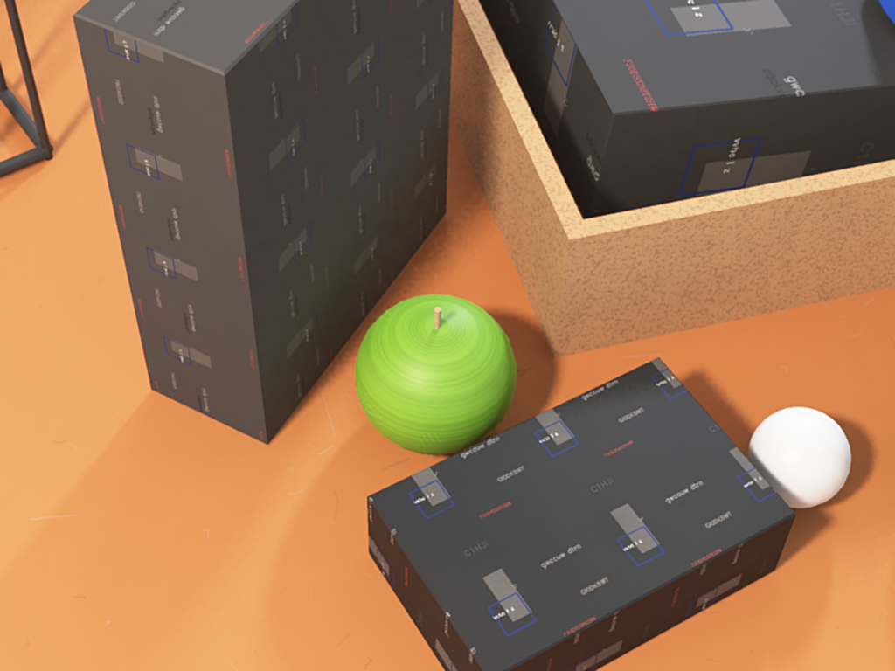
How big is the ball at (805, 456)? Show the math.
Actual span ≈ 3.9 cm
Opposite edges: (770, 416), (837, 492)
Span in the image = sqrt((837 - 770)^2 + (492 - 416)^2) = 101 px
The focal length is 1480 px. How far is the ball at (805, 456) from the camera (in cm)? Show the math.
Distance from the camera = focal length * actual span / span in the image = 1480 * 3.9 / 101 = 57.1 cm
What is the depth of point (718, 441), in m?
0.57
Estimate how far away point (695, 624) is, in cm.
56.3
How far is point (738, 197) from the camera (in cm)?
60.5
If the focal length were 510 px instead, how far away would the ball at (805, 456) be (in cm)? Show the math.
Distance from the camera = focal length * actual span / span in the image = 510 * 3.9 / 101 = 19.7 cm
